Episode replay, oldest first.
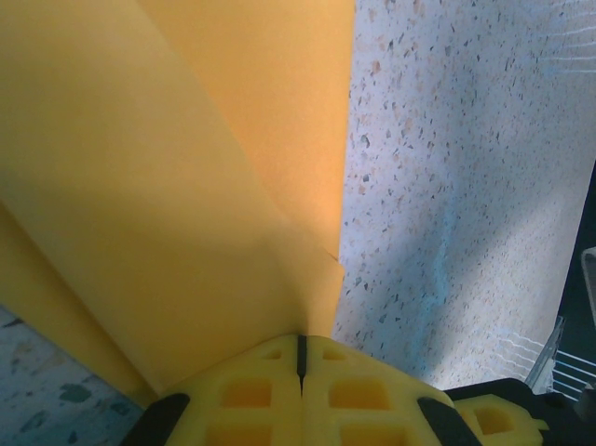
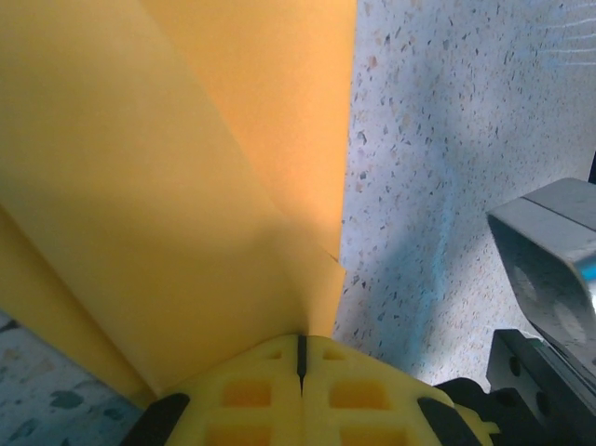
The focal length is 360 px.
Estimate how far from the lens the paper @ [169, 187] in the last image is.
about 5.9 centimetres
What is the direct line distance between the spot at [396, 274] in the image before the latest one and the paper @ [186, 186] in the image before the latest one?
about 9.0 centimetres
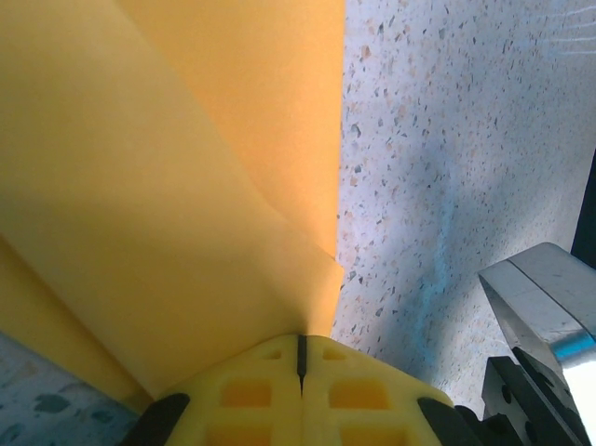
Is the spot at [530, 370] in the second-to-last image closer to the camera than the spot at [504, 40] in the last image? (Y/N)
Y
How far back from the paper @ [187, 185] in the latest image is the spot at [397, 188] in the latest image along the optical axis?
about 5.6 centimetres
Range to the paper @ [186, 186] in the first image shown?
about 6.3 centimetres
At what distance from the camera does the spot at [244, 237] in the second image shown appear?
about 7.2 centimetres
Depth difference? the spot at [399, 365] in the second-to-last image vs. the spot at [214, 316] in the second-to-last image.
about 7.9 centimetres
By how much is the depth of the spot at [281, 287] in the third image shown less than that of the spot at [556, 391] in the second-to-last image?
2.4 centimetres
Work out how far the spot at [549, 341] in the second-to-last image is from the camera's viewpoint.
about 11.5 centimetres
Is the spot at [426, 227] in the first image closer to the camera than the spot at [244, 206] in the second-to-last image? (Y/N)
N
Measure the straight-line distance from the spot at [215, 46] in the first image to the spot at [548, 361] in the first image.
about 66.0 centimetres
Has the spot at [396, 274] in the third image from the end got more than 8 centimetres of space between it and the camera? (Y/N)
Y
